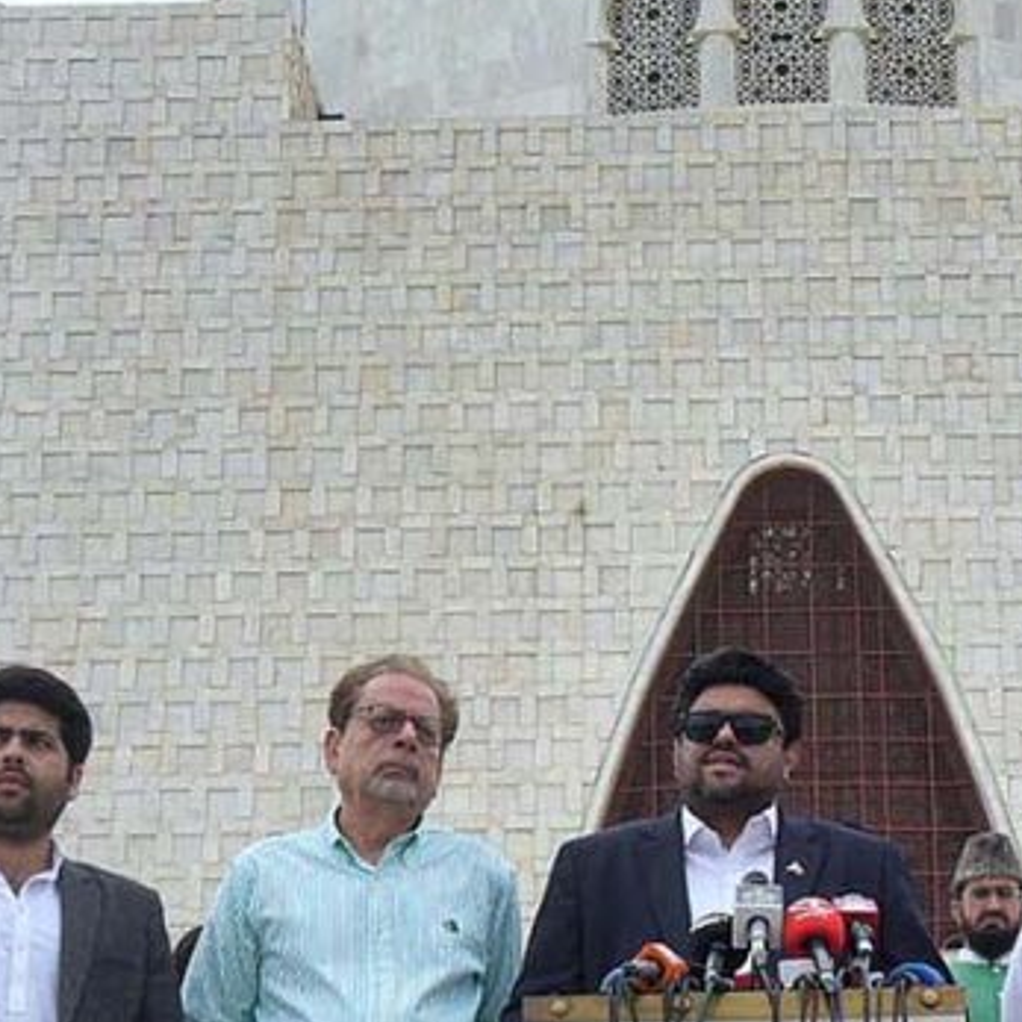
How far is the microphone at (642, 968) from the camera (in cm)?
300.4
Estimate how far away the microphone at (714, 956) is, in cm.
311.5
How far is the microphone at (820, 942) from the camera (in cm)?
305.7
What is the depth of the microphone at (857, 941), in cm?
311.3
